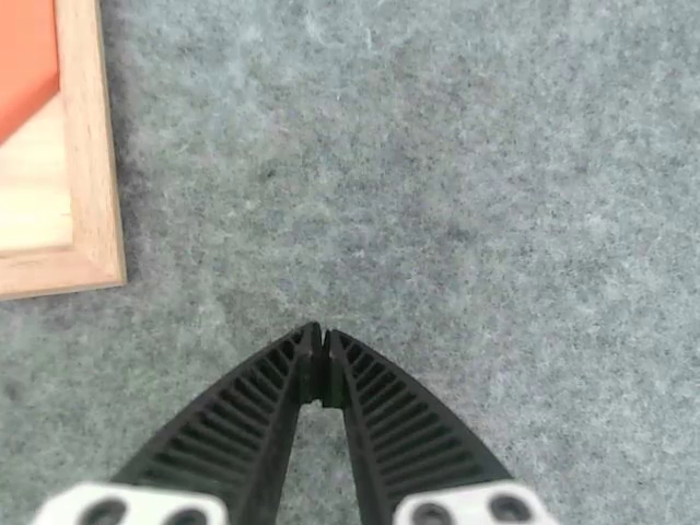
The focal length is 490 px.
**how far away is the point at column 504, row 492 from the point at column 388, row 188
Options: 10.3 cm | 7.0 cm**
10.3 cm

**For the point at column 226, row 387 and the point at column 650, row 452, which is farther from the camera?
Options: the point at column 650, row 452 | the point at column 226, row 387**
the point at column 650, row 452

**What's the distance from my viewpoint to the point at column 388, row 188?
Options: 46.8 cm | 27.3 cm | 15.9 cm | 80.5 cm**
15.9 cm

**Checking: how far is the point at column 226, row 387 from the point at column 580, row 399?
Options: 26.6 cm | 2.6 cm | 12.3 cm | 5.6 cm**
12.3 cm

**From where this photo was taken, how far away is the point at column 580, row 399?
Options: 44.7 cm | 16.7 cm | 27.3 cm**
16.7 cm

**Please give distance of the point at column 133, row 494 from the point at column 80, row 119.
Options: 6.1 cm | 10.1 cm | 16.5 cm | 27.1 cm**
10.1 cm

